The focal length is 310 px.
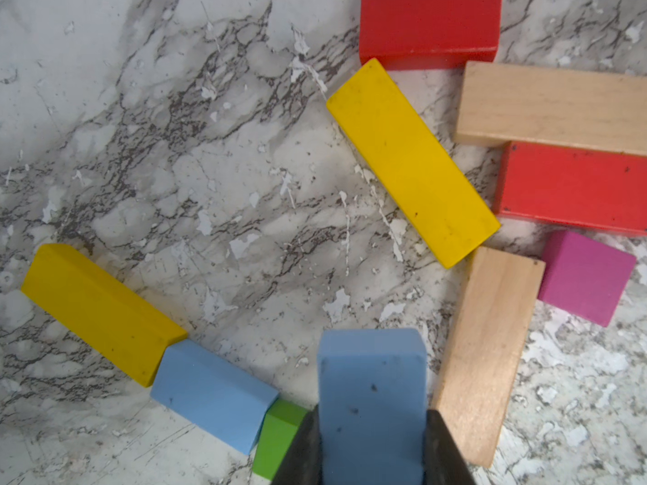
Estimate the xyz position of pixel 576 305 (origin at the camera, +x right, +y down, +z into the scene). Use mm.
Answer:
(108, 25, 116)

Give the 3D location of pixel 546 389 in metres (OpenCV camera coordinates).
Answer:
(0.108, 0.066, 0.133)

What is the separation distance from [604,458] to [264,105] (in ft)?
0.772

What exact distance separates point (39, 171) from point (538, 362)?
0.298 metres

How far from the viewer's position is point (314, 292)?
0.163 metres

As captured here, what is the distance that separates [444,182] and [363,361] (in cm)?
8.5

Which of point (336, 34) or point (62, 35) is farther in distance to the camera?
point (62, 35)

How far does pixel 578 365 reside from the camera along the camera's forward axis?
128mm

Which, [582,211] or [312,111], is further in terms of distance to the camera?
[312,111]

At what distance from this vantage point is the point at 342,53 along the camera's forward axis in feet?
0.515

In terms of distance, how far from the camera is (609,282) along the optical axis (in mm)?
112

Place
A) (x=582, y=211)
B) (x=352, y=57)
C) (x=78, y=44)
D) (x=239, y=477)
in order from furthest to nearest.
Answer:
(x=78, y=44)
(x=239, y=477)
(x=352, y=57)
(x=582, y=211)

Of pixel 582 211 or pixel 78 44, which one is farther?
pixel 78 44

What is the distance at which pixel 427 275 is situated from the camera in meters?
0.147

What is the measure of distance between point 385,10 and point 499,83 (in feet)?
0.195

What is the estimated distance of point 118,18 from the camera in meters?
0.193

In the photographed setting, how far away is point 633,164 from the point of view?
110 mm

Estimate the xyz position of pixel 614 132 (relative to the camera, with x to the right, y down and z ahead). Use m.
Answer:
(0.120, -0.043, 0.112)

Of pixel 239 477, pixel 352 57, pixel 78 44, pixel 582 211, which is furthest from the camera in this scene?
pixel 78 44

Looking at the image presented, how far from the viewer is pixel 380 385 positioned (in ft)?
0.262

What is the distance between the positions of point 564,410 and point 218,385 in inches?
6.73

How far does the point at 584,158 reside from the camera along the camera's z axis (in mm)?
115

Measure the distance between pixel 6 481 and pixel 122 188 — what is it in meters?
0.198
